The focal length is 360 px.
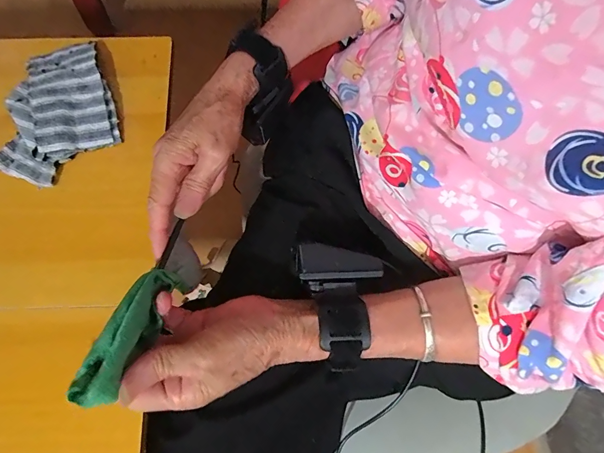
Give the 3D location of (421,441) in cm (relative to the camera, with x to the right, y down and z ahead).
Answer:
(12.0, 22.1, 38.4)

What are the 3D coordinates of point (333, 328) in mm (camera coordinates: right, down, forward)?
(20, 69, 247)

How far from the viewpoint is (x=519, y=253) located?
276mm

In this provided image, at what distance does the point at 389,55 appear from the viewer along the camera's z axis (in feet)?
1.036

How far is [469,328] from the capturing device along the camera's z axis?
253 millimetres

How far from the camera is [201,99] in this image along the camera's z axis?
273mm

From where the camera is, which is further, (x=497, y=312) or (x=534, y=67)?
(x=497, y=312)

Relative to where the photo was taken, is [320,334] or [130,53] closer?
[320,334]

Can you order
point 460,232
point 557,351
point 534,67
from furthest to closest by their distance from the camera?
point 460,232 > point 557,351 > point 534,67

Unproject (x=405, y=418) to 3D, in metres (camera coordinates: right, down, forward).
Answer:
(0.102, 0.194, 0.377)

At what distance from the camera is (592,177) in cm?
18.5

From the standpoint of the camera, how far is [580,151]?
7.47 inches

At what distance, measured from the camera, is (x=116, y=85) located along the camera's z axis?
36.0 cm

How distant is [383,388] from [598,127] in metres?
0.278

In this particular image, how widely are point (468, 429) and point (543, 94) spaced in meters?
0.352

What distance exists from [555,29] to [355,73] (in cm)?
20.4

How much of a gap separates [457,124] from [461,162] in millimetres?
27

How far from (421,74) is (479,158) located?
8.3 centimetres

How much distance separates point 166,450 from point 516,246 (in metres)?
0.291

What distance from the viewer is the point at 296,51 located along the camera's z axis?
315 millimetres

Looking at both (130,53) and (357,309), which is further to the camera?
(130,53)

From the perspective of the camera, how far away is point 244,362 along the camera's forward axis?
0.228 meters

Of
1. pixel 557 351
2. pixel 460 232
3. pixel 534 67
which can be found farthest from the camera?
pixel 460 232
